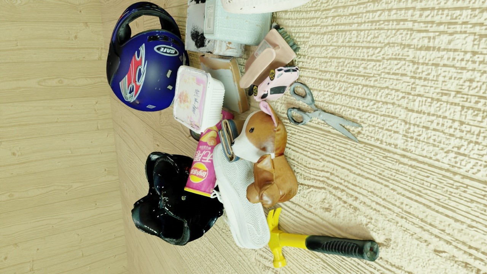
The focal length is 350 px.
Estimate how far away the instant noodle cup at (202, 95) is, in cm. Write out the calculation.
Edge pixels: (197, 68), (197, 133)
Actual span across the view ≈ 15.2 cm
Span in pixels = 133 - 68 = 65 px
Depth = focal length · actual span / span in pixels = 350 · 15.2 / 65 = 81.8 cm
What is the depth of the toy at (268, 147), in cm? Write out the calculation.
Edge pixels: (260, 101), (290, 199)
Actual span across the view ≈ 20.3 cm
Span in pixels = √((290 - 260)² + (199 - 101)²) = 102 px
Depth = focal length · actual span / span in pixels = 350 · 20.3 / 102 = 69.7 cm
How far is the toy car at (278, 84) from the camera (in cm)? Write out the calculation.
Edge pixels: (257, 101), (295, 66)
Actual span across the view ≈ 9.8 cm
Span in pixels = √((295 - 257)² + (101 - 66)²) = 52 px
Depth = focal length · actual span / span in pixels = 350 · 9.8 / 52 = 66.0 cm
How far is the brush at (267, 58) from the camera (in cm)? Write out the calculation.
Edge pixels: (239, 86), (289, 45)
Actual span across the view ≈ 12.3 cm
Span in pixels = √((289 - 239)² + (86 - 45)²) = 65 px
Depth = focal length · actual span / span in pixels = 350 · 12.3 / 65 = 66.2 cm
